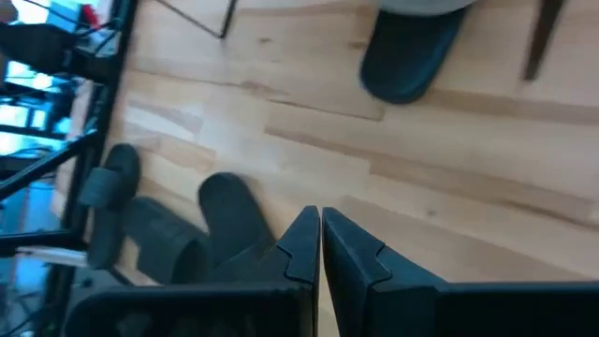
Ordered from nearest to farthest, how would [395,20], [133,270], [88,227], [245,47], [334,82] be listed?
1. [395,20]
2. [334,82]
3. [245,47]
4. [133,270]
5. [88,227]

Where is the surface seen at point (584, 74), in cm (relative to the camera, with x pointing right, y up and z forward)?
(23.7, 7.8, 25.0)

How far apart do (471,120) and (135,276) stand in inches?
22.60

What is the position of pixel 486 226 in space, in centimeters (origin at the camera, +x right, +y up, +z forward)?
(17.1, -5.2, 27.6)

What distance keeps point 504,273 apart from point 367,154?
16.7 centimetres

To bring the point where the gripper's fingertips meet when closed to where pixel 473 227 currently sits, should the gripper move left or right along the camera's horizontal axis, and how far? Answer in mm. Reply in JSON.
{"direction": "right", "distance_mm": 151}

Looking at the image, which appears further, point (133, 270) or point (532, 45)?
point (133, 270)

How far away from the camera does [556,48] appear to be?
0.261 metres

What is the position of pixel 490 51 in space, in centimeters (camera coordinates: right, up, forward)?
(18.3, 11.2, 28.6)

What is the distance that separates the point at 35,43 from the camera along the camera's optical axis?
0.499 meters

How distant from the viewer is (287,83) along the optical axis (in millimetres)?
407

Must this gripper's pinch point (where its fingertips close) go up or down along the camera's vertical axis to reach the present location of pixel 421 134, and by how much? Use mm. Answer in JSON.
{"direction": "up", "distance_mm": 54}

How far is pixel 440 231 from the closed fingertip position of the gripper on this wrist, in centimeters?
22.9

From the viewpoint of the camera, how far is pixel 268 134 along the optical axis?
0.417 m

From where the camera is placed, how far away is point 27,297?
25.90 inches

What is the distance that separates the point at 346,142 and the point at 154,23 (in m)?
0.475

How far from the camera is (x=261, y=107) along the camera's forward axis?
16.81 inches

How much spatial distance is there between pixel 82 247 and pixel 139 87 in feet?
1.186

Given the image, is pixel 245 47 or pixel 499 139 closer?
pixel 499 139

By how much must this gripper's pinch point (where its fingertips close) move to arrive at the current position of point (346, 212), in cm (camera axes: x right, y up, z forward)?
(4.5, -3.1, 23.8)

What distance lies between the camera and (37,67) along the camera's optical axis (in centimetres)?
50.9

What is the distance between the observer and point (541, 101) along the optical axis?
0.862ft

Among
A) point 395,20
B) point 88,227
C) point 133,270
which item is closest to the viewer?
point 395,20

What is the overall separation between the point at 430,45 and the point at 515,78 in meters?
0.080

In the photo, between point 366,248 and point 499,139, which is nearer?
point 366,248

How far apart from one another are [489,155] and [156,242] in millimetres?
435

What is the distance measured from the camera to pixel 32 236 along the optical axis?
0.583m
